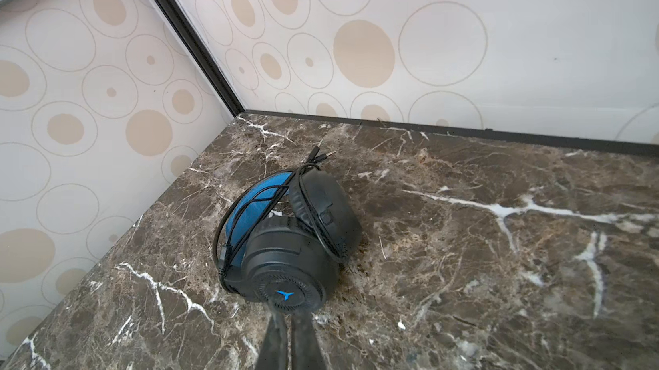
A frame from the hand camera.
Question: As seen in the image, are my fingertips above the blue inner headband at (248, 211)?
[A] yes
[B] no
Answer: [B]

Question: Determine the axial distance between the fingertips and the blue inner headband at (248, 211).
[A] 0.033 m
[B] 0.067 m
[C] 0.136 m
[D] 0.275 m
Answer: [D]

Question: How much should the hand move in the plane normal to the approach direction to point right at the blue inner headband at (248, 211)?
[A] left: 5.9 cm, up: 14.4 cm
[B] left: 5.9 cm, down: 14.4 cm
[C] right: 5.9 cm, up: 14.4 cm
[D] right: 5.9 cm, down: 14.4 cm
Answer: [B]

